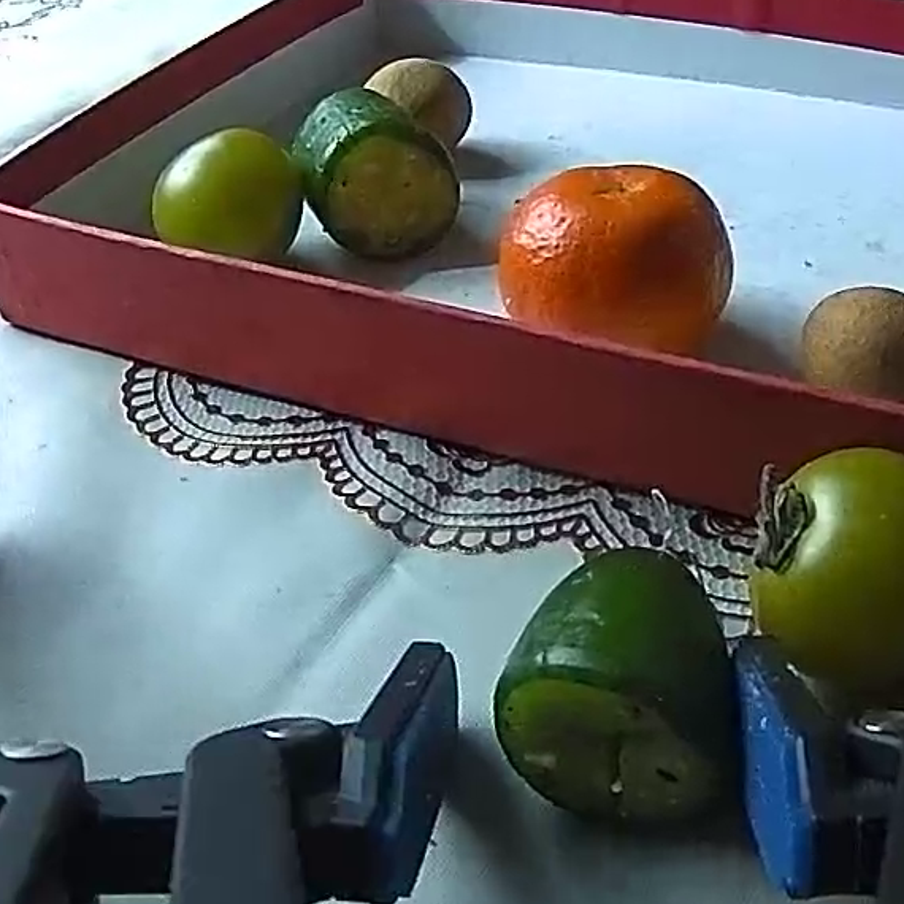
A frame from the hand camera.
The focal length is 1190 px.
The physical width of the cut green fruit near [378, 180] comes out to 4 centimeters.
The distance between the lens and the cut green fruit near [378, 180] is 26 centimeters.
